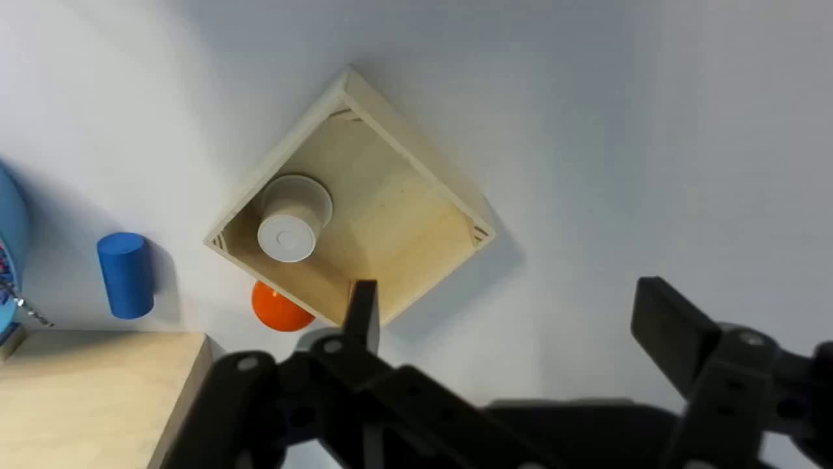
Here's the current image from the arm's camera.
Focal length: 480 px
Query: Estimate the distance between the camera and the orange ball @ (281,309). Tell me briefly.
Result: Looks like 34.9 cm.
Query: will need to grip the small white cup @ (295,209), how wide is it
Tell me briefly.
Result: Roughly 4.4 cm.
Query: Say how far the small wooden box @ (403,215) is from the blue cylinder @ (126,277). Tell me briefly.
Result: I get 20.5 cm.
